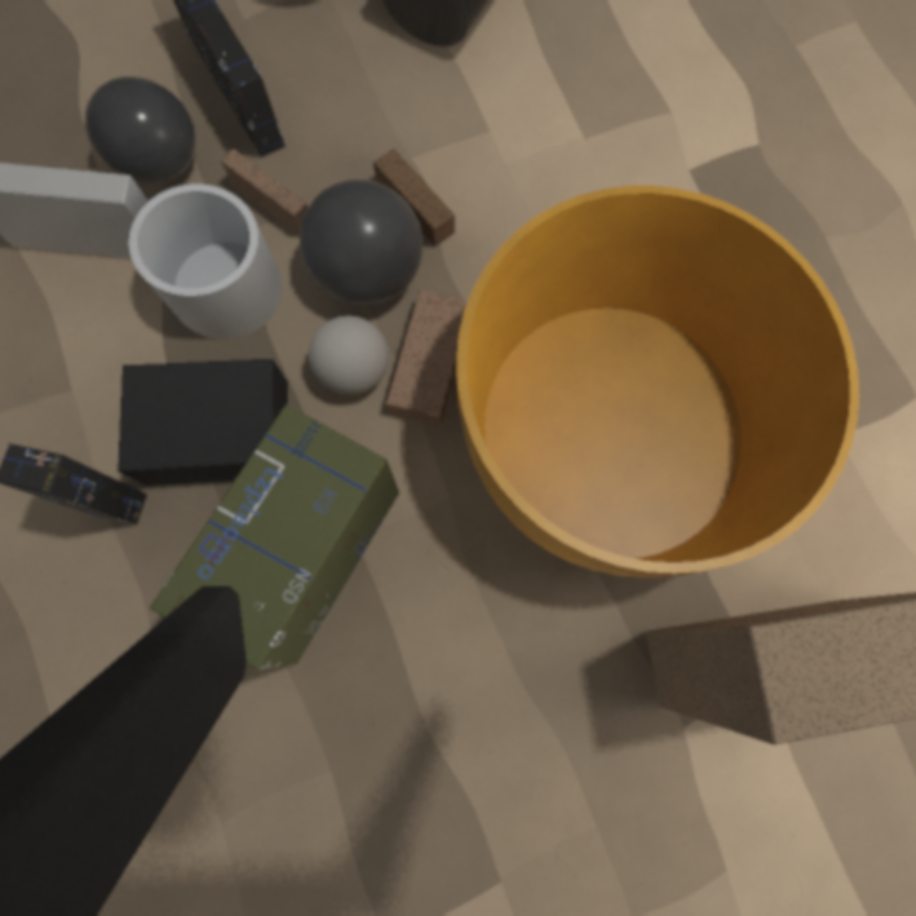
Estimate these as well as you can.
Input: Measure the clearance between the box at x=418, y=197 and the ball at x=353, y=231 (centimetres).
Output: 1.0 cm
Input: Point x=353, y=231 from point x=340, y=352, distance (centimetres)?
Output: 6.1 cm
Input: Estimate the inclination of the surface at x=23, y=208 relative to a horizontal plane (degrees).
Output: 90°
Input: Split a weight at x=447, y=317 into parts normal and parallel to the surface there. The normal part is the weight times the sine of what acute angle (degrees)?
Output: 90°
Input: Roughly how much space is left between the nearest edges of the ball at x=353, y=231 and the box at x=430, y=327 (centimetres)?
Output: 0.6 cm
